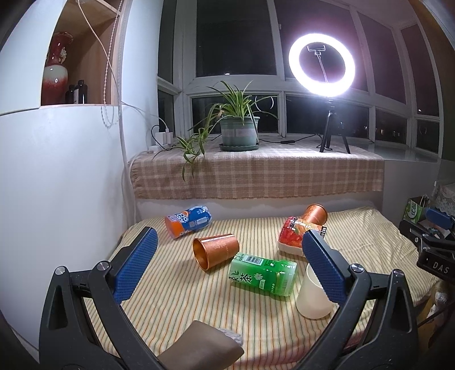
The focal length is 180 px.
Is the width of the blue-orange bottle at pixel [189, 221] above 1 inch? Answer yes or no. Answer: yes
Which one is farther, camera-wise: the green tea bottle at pixel [263, 275] or the potted plant at pixel [239, 128]? Answer: The potted plant.
Which has more distance from the camera: the red-orange bottle at pixel [293, 238] or the cream cup at pixel [313, 296]? Answer: The red-orange bottle is further away.
